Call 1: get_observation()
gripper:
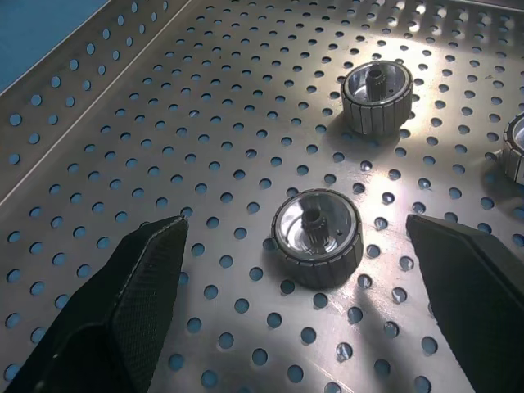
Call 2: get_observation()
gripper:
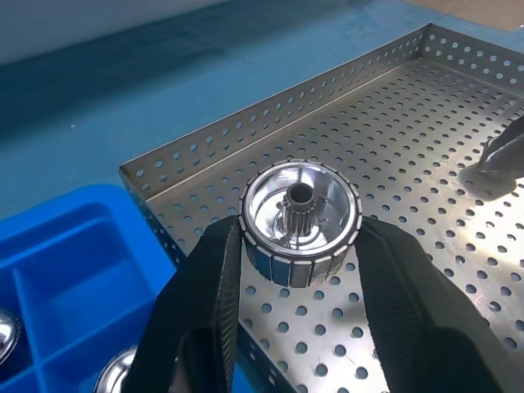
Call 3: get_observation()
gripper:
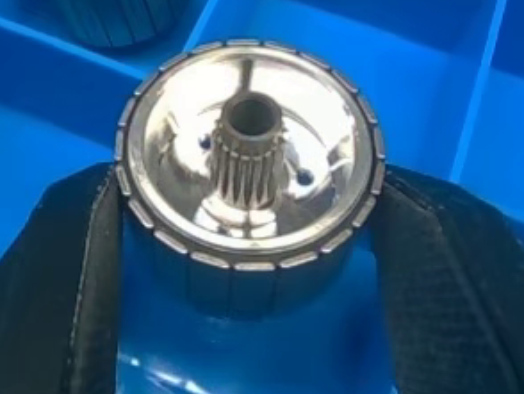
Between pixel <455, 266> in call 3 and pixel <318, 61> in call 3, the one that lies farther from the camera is pixel <318, 61> in call 3.
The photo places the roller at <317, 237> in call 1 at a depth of 12.2cm.
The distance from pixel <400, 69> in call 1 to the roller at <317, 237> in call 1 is 10.2cm.
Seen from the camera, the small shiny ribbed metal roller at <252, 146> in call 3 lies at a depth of 9.1cm.
